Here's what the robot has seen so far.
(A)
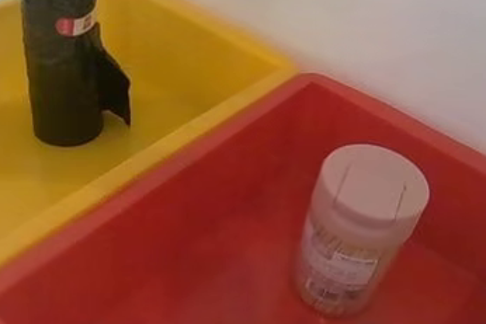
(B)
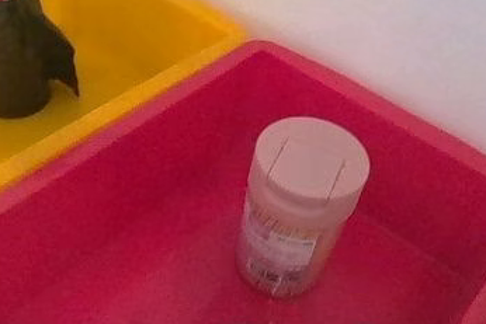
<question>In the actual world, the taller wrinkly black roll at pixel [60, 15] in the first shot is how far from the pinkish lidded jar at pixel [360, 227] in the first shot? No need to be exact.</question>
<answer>19 centimeters</answer>
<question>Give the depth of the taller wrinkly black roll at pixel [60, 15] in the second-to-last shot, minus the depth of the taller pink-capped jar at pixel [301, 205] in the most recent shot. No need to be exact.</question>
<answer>7 centimeters</answer>
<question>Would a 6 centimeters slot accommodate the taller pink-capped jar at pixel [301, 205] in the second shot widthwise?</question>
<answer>yes</answer>
